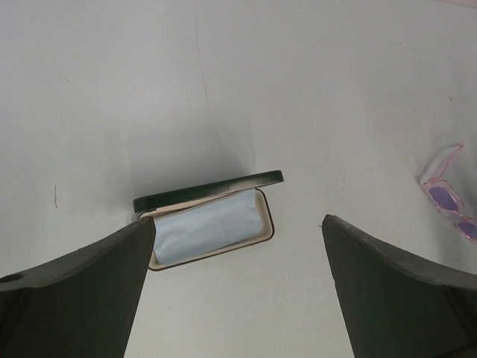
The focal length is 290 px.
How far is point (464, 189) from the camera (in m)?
0.525
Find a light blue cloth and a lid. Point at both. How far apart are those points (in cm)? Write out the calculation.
Light blue cloth: pixel (191, 233), depth ≈ 35.7 cm
Lid: pixel (226, 186), depth ≈ 29.7 cm
Difference across the image ≈ 7.4 cm
Depth difference = 35.7 - 29.7 = 6.0 cm
Distance = sqrt(difference across the image^2 + depth difference^2) = sqrt(7.4^2 + 6.0^2) = 9.5 cm
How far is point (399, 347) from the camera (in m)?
0.079
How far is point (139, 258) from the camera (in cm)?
12.6
